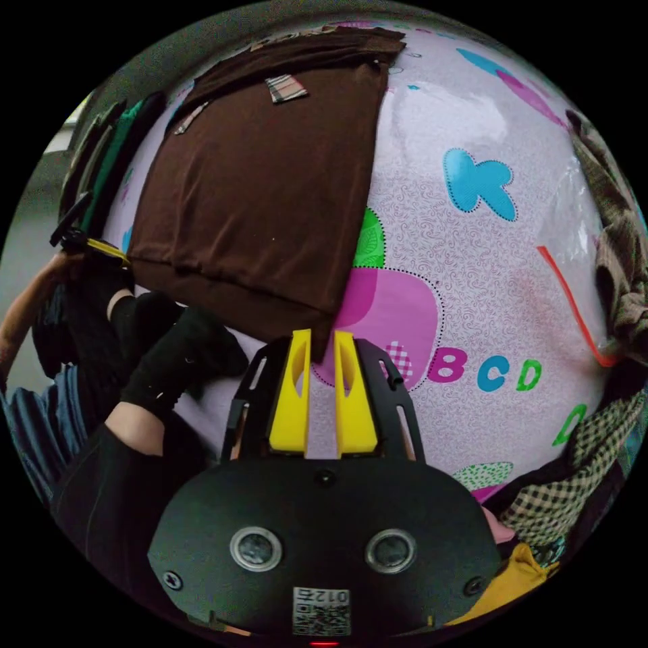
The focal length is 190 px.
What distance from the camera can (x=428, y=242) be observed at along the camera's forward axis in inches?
5.72

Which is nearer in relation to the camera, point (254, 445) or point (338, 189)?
point (254, 445)

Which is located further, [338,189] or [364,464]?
[338,189]

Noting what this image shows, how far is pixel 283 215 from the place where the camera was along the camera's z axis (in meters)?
0.174

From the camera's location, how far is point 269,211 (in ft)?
0.580

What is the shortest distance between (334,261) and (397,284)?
0.062 meters

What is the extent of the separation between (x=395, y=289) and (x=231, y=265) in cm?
18.3

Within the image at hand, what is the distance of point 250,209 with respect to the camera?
0.595 ft

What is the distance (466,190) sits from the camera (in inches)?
4.74

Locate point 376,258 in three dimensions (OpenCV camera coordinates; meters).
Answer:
(0.047, -0.066, 0.162)

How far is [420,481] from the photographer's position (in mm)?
41

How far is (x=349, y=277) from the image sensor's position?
6.79 inches

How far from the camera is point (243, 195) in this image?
18.0 centimetres

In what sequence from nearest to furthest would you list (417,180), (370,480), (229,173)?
(370,480) → (417,180) → (229,173)

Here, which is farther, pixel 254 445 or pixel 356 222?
pixel 356 222

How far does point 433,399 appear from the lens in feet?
0.577

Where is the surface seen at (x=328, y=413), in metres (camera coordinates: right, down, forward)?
(0.004, 0.099, 0.211)

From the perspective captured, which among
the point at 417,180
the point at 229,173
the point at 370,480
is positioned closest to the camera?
the point at 370,480

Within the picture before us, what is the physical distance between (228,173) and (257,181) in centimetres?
5.9

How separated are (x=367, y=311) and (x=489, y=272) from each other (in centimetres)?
12.8

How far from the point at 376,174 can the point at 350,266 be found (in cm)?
9.9

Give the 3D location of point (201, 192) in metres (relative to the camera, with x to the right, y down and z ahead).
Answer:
(-0.178, -0.198, 0.194)

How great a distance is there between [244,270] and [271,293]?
0.045 m
